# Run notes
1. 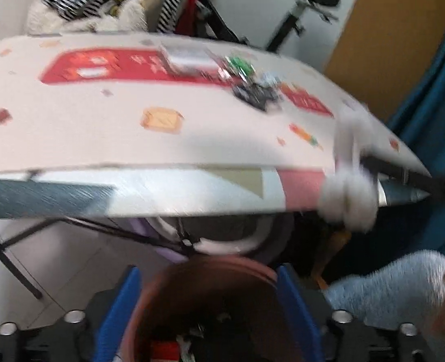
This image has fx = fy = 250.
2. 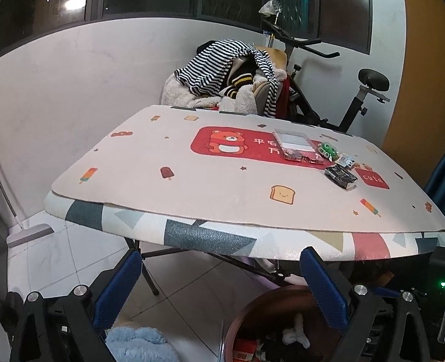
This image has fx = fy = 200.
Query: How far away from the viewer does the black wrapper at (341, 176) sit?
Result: 13.7 in
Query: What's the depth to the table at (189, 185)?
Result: 12.3 in
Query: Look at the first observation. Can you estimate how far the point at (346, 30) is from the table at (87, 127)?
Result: 31.0 in
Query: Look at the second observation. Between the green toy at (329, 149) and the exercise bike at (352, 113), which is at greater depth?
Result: the exercise bike
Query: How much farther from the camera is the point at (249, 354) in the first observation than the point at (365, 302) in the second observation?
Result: 11.8 in
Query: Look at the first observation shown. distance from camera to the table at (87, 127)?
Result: 8.7 in
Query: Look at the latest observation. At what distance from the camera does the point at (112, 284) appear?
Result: 2.7 in
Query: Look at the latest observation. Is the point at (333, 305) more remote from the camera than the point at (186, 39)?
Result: no
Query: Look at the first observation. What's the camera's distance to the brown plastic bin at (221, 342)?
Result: 14.5 in
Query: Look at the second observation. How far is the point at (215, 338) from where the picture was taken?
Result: 18.9 in
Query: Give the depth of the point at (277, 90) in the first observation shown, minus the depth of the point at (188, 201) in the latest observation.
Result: 5.7 in
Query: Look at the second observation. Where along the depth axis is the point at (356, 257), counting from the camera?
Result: 8.6 in
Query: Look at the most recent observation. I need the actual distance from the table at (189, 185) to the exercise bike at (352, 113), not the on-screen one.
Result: 43.4 in
